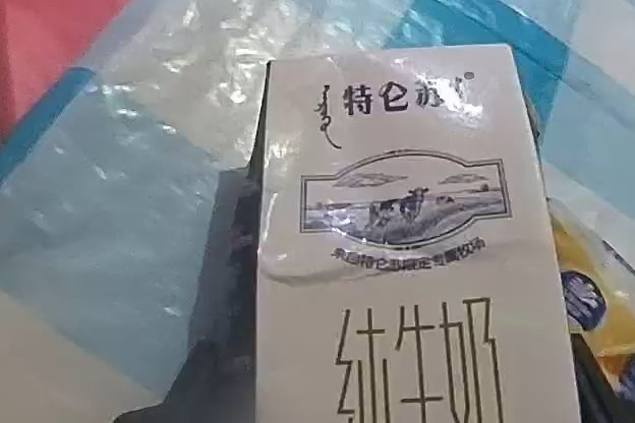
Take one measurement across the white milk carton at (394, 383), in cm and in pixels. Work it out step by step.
True size ~ 5.5 cm
Endpoints: (254, 389), (575, 377)
Apparent size = sqrt((575 - 254)**2 + (389 - 377)**2) = 321 px
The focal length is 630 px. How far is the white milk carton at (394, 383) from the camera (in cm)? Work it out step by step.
Depth = focal length * true size / apparent size = 630 * 5.5 / 321 = 10.8 cm
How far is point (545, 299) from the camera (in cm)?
10.7
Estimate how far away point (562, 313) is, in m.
0.106
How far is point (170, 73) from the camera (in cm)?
15.1
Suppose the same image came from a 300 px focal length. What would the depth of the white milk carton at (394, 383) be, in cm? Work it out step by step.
Depth = focal length * true size / apparent size = 300 * 5.5 / 321 = 5.1 cm
